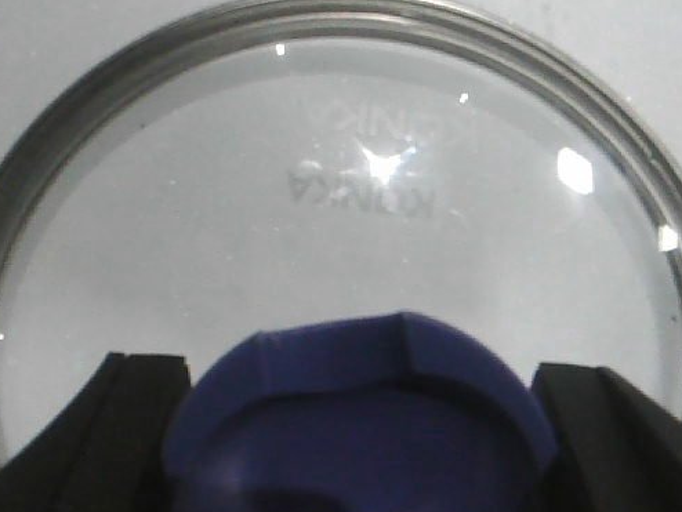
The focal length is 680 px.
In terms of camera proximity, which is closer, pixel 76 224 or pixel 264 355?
pixel 264 355

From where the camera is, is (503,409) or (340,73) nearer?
(503,409)

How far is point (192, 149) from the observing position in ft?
0.485

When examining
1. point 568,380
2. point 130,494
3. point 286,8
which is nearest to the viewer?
point 130,494

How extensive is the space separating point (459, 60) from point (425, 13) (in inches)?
0.48

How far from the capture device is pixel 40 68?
5.70 inches

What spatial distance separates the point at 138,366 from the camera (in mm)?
103

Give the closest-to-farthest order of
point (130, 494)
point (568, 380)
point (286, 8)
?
point (130, 494), point (568, 380), point (286, 8)

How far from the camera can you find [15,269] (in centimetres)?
15.0

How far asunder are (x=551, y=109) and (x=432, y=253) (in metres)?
0.041

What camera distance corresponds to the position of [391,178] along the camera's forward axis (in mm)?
152

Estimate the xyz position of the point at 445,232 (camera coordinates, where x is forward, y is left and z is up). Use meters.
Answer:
(0.154, -0.024, 0.005)

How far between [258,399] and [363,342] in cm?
1.7

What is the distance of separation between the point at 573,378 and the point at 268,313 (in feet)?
0.240

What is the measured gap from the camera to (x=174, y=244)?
151 mm

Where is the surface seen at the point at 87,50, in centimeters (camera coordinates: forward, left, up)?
(14.4, 5.3, 4.3)

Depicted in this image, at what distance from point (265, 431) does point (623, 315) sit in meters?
0.097

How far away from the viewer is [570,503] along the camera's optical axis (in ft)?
0.285

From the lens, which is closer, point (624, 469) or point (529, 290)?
point (624, 469)

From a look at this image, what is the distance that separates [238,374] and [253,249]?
0.210 feet

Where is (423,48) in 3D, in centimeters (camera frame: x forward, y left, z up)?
(14.7, -1.8, 4.5)

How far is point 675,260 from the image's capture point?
6.03 inches

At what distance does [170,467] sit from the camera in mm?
89
